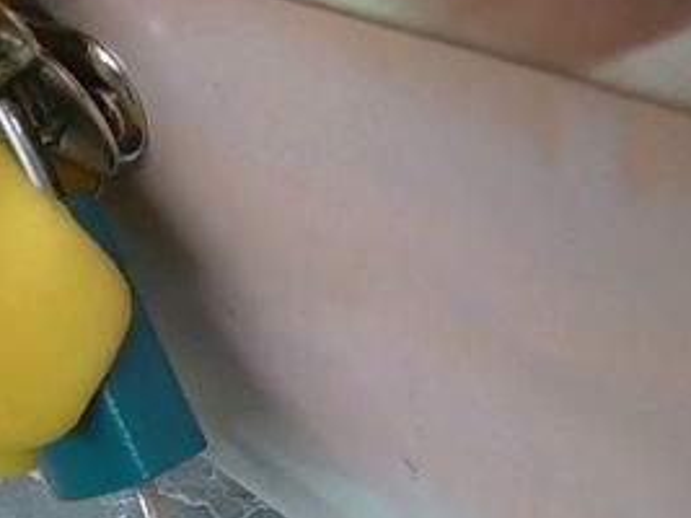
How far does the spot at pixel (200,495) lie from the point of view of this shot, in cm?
Roughly 18.1 cm.

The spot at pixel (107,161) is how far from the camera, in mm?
Approximately 82 mm.

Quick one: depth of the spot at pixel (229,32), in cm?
The depth is 6.8 cm.

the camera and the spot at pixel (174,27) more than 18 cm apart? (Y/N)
N

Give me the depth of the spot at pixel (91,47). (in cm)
Roughly 7.8 cm from the viewpoint.

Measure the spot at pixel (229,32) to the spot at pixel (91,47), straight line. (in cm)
Somewhere around 1.5 cm.

